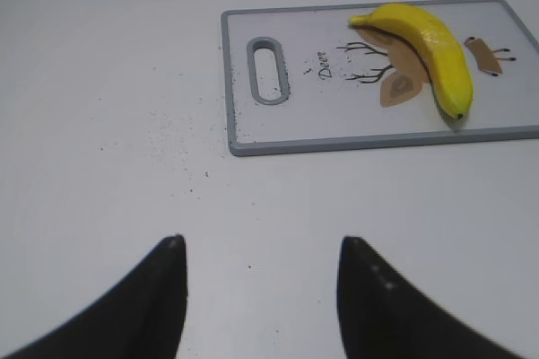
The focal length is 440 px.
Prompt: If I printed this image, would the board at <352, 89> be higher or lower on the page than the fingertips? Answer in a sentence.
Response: In the image, the board at <352, 89> appears higher than the fingertips.

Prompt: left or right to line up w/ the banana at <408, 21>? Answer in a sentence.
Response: The lateral correction needed for the banana at <408, 21> is to the right.

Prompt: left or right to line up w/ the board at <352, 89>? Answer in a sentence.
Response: The lateral correction needed for the board at <352, 89> is to the right.

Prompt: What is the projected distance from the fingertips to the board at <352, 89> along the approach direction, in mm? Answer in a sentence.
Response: Depth-wise, along the approach, the board at <352, 89> lies in front of the fingers by 359 millimetres.

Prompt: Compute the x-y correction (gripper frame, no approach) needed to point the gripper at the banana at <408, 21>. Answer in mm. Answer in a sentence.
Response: To line the gripper up with the banana at <408, 21> in its own frame, it should move 164 millimetres right and 36 millimetres up.

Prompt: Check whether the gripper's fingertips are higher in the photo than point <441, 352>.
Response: Yes.

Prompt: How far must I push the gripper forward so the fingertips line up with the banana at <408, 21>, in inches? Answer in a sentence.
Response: The approach-axis offset between the TCP and the banana at <408, 21> is 15.9 inches.

